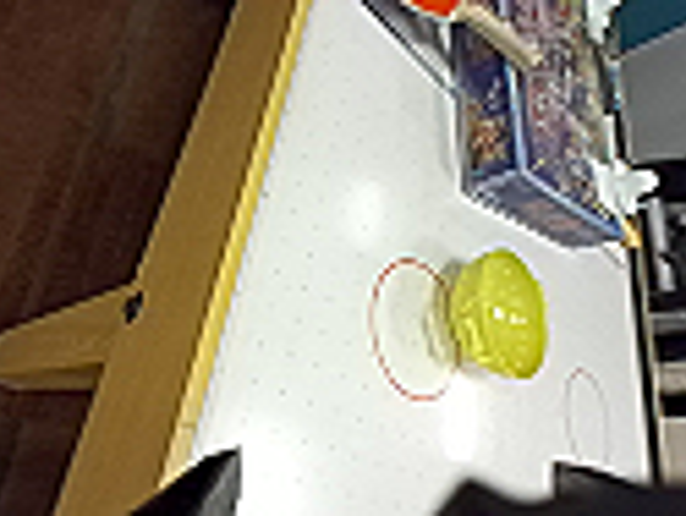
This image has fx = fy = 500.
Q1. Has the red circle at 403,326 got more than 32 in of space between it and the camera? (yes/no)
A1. No.

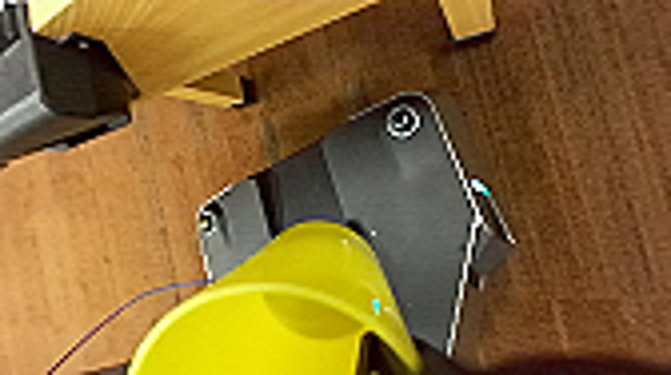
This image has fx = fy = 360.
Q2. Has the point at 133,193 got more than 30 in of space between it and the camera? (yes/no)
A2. Yes.

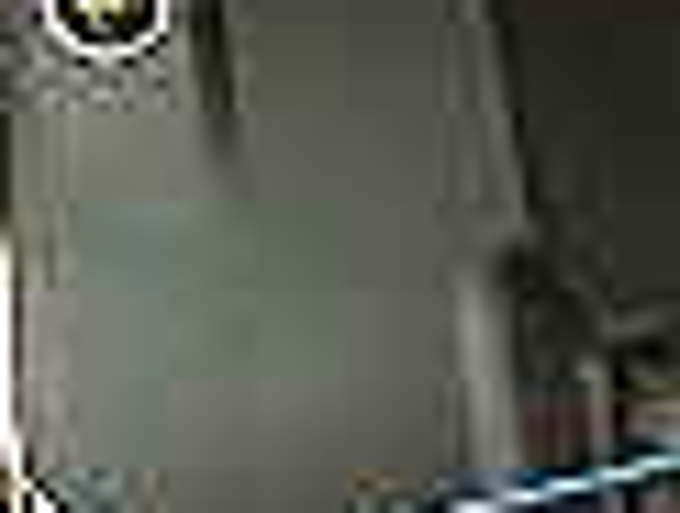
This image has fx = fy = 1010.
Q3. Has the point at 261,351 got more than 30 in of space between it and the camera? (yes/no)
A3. No.

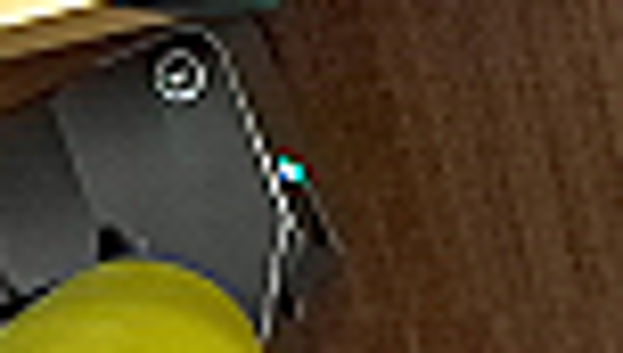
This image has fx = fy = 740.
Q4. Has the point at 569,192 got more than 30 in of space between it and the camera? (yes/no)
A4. Yes.

